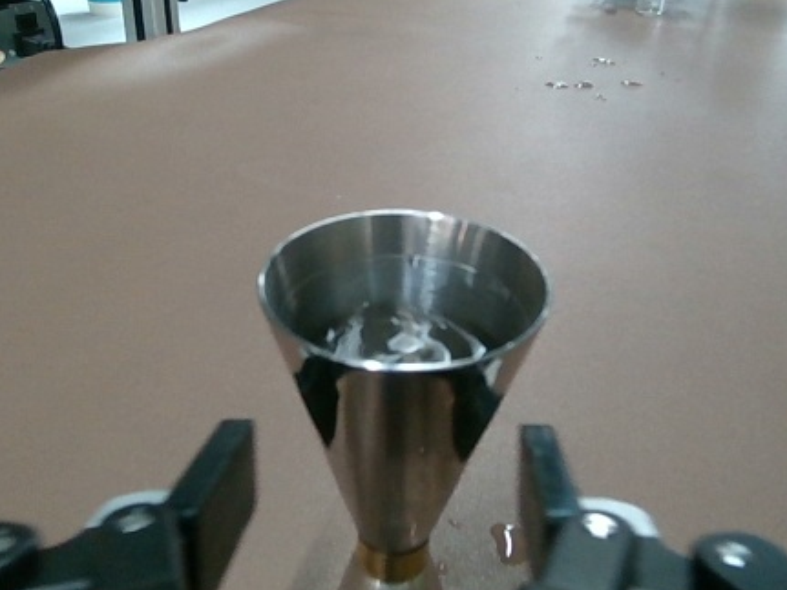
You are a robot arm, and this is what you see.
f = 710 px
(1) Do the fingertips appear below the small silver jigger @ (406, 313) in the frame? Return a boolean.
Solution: True
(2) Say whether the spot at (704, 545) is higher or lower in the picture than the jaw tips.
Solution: Lower
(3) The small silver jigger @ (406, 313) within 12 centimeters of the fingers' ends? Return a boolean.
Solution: True
